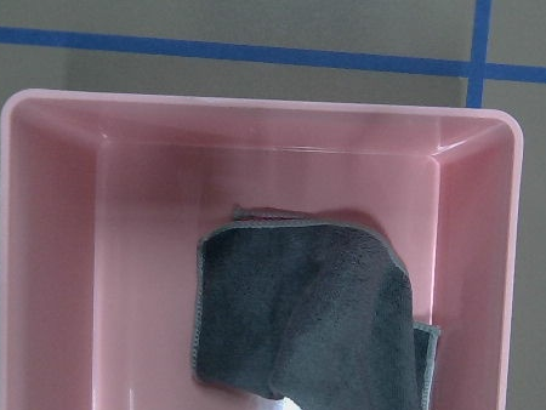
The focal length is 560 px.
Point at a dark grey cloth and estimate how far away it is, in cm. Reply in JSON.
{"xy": [305, 319], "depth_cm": 33.0}
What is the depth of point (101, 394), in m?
0.373
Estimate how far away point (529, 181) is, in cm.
37.1
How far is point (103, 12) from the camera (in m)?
0.361
